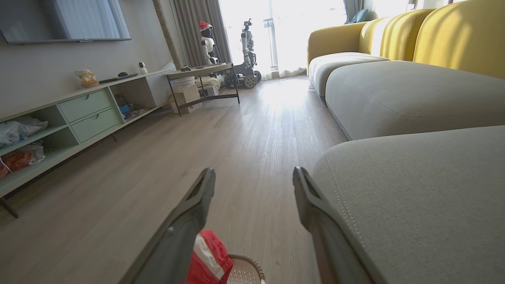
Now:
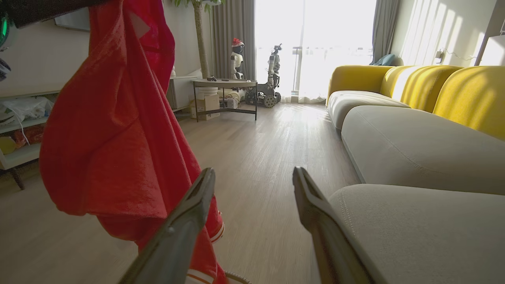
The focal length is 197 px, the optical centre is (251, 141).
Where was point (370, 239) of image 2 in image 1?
[356, 194]
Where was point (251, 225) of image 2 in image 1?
[248, 206]
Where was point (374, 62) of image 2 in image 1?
[348, 21]
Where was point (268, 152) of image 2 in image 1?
[256, 132]
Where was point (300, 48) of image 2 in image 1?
[270, 19]
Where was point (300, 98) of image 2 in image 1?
[281, 73]
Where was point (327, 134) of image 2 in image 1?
[312, 103]
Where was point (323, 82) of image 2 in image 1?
[301, 51]
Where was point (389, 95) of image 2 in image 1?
[368, 52]
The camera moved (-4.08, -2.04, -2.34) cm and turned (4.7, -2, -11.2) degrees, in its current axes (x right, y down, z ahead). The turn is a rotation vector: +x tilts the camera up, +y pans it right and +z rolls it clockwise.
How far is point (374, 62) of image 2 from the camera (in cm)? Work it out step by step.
Match in image 1: (348, 21)
Lens distortion: small
Corrected for the turn = (348, 21) rotated by (-4.7, 2, 11.2) degrees = (372, 61)
Shift in x = 372 − 374 = -2 px, too small to triangulate
Estimated depth ≈ 329.9 cm
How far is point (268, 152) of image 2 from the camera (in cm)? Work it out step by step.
Match in image 1: (256, 132)
Lens distortion: small
Corrected for the turn = (256, 132) rotated by (-4.7, 2, 11.2) degrees = (263, 150)
Shift in x = 263 − 268 = -5 px, too small to triangulate
Estimated depth ≈ 155.7 cm
